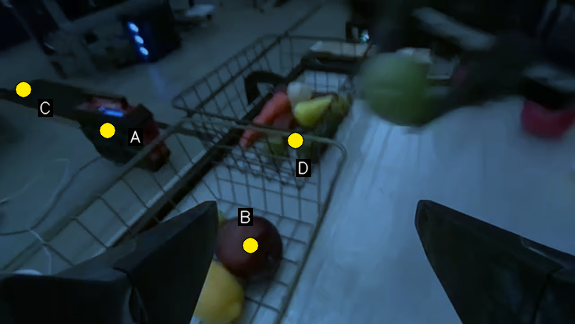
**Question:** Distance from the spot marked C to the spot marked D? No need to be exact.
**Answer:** 4.1 meters

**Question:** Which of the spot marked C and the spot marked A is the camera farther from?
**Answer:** the spot marked C

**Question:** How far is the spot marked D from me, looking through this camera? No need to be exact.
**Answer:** 0.5 meters

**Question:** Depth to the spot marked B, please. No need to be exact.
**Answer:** 0.3 meters

